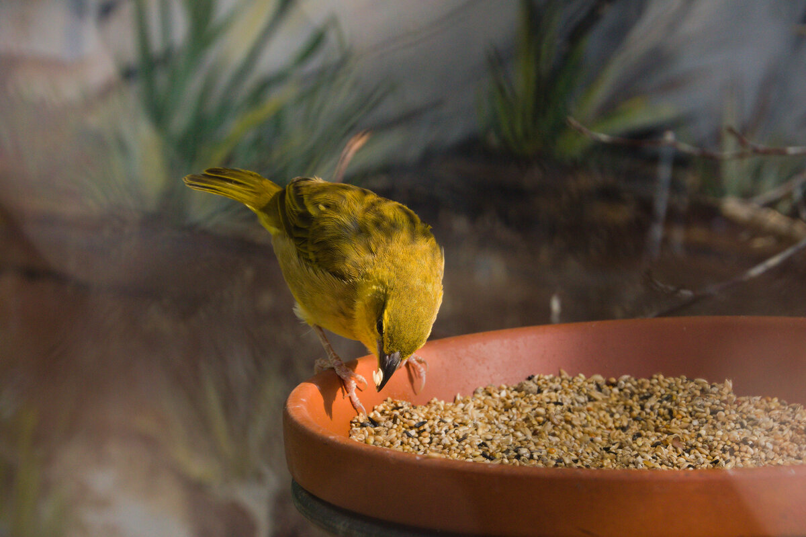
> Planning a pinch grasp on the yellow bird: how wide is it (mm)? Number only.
58
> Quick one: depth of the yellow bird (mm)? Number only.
318
